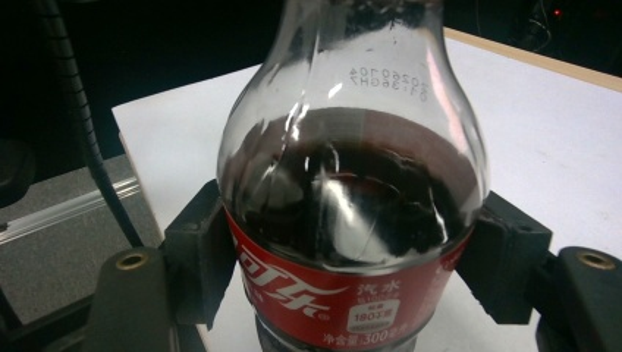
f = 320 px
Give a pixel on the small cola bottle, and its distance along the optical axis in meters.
(352,192), 0.063 m
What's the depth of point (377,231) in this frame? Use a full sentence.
The estimated depth of point (377,231) from the camera is 0.062 m.
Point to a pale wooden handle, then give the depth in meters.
I can't tell, because I don't see any pale wooden handle.
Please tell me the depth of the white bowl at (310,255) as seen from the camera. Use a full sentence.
I don't see the white bowl anywhere in the frame.
